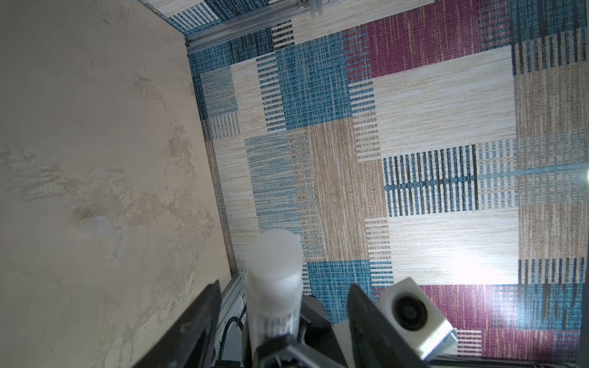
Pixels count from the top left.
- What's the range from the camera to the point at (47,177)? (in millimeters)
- Close to 267 mm.
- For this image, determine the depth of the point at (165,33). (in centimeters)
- Roughly 51.6 cm from the viewpoint.
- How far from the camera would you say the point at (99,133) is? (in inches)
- Around 13.2 in.
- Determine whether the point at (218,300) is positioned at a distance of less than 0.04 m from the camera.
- no
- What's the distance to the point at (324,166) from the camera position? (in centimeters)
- Depth: 61.3 cm.
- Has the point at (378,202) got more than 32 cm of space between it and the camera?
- yes
